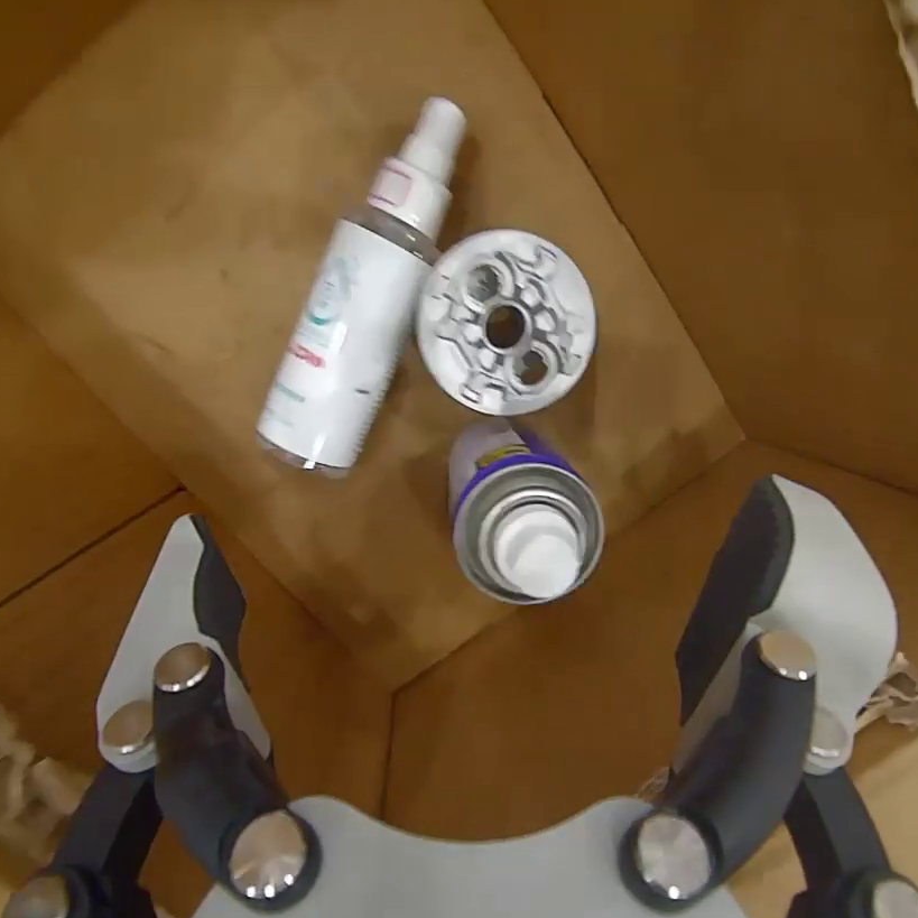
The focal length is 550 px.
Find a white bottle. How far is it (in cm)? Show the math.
Pixel: (345, 349)
Endpoints: (298, 465), (446, 99)
Apparent size = √((446 − 298)² + (465 − 99)²) = 395 px
Physical size ≈ 15.7 cm
Depth = focal length × physical size ÷ apparent size = 550 × 15.7 ÷ 395 = 21.9 cm
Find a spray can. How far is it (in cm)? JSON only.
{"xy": [529, 529], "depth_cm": 17.0}
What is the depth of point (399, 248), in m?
0.208
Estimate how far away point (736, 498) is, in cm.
23.2
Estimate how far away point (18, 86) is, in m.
0.185
